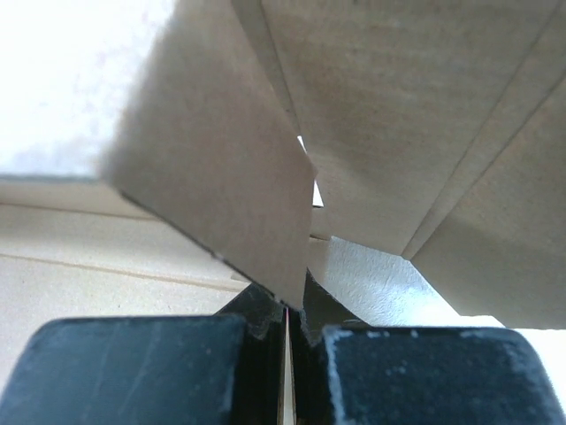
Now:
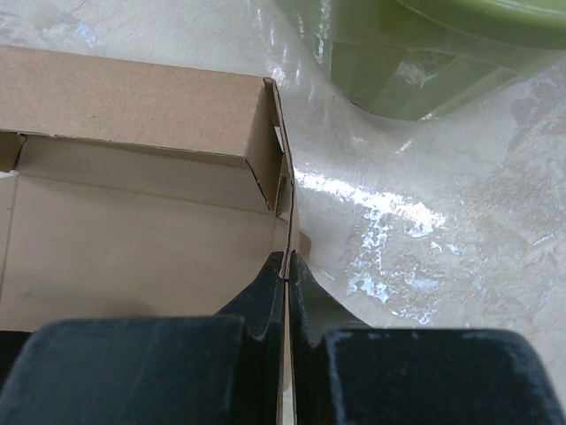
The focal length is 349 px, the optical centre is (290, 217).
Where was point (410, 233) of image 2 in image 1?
out of view
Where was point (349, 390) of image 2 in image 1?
on the gripper
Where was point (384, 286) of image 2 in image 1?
out of view
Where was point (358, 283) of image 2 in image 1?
out of view
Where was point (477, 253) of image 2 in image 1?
out of view
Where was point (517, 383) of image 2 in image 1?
on the gripper
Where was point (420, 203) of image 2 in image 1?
out of view
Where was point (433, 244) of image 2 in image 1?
out of view
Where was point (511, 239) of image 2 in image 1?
out of view
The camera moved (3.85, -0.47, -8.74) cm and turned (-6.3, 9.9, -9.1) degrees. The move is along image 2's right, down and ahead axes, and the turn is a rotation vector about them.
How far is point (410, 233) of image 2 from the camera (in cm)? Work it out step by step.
Same point in image 1: out of view, so can't triangulate
Estimated depth ≈ 24.0 cm
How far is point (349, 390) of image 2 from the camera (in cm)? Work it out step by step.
Same point in image 1: it moves with the camera, so can't triangulate
Estimated depth ≈ 3.0 cm
